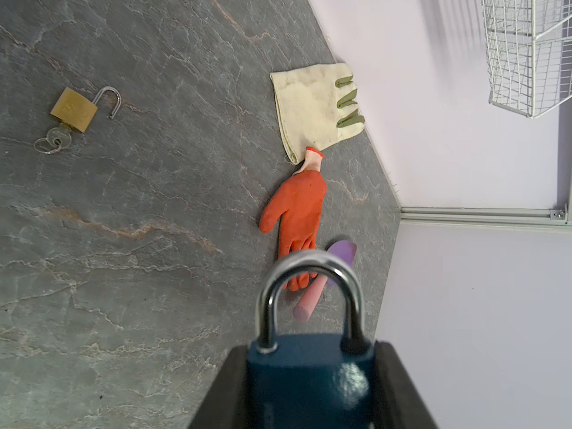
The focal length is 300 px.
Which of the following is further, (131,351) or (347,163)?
(347,163)

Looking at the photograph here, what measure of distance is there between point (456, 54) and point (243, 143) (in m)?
0.415

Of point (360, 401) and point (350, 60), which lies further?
point (350, 60)

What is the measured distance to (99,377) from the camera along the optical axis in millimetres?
280

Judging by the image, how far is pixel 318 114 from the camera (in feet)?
1.652

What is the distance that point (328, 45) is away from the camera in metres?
0.552

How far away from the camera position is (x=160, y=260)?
1.038ft

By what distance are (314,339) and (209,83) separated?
1.071 ft

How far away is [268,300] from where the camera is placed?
3.66 inches

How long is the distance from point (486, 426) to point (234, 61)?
2.467ft

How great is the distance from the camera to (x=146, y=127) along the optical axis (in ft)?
0.983

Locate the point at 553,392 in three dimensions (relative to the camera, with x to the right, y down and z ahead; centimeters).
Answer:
(50.4, 31.1, 56.3)

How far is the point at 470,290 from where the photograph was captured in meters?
0.720

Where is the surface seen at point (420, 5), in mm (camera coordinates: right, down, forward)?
(221, -322, 465)

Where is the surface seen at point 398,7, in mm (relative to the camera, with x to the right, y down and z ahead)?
(190, -327, 479)

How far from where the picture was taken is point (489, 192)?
73.3cm

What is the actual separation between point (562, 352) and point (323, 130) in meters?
0.618

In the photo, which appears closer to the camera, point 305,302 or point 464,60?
point 305,302

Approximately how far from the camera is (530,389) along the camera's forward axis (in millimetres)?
581

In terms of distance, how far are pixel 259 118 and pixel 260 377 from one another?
36.7cm

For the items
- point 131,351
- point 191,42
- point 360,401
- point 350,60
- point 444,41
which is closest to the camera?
point 360,401

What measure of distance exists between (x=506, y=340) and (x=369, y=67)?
0.608m

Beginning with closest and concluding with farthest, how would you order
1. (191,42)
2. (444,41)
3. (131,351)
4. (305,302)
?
(131,351) → (191,42) → (305,302) → (444,41)
